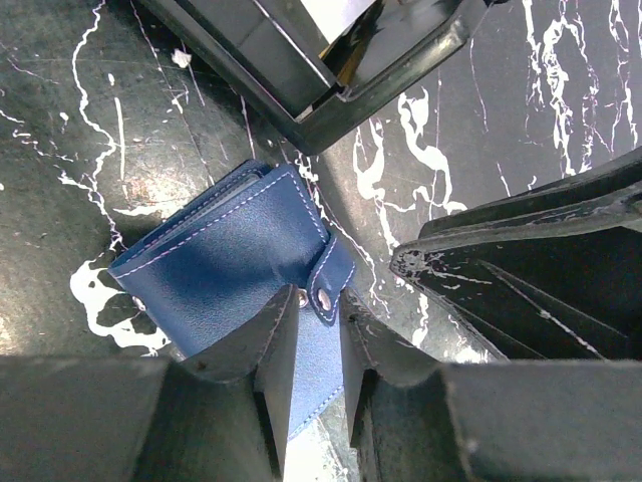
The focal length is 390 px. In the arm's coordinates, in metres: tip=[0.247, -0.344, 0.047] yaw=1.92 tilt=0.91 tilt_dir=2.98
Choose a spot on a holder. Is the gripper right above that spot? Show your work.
Holder: pixel (226, 265)
Going straight down, the gripper lands at: (310, 292)
Gap right in the image ≈ -0.029 m
Gap up in the image ≈ 0.011 m
Image right, in the arm's axes = (cos(yaw), sin(yaw)) = (cos(1.92), sin(1.92)) = (-0.342, 0.940)
Image up, in the arm's axes = (-sin(yaw), cos(yaw)) = (-0.940, -0.342)
Move = gap right × image right + gap up × image up = -0.029 × (-0.342, 0.940) + 0.011 × (-0.940, -0.342) = (0.000, -0.031) m
New position = tip + move = (0.247, -0.344) + (0.000, -0.031) = (0.247, -0.375) m
Length of the move = √(0.000² + (-0.031)²) = 0.031 m
Lined up (within 0.02 m)? 0.031 ≥ 0.02, so no
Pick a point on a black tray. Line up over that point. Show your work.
Black tray: pixel (401, 81)
Going straight down, the gripper lands at: (310, 292)
Gap right in the image ≈ 0.013 m
Gap up in the image ≈ 0.073 m
Image right, in the arm's axes = (cos(yaw), sin(yaw)) = (cos(1.92), sin(1.92)) = (-0.342, 0.940)
Image up, in the arm's axes = (-sin(yaw), cos(yaw)) = (-0.940, -0.342)
Move = gap right × image right + gap up × image up = 0.013 × (-0.342, 0.940) + 0.073 × (-0.940, -0.342) = (-0.073, -0.013) m
New position = tip + move = (0.247, -0.344) + (-0.073, -0.013) = (0.174, -0.357) m
Length of the move = √((-0.073)² + (-0.013)²) = 0.074 m
Lined up before moving (within 0.02 m)? 0.074 ≥ 0.02, so no
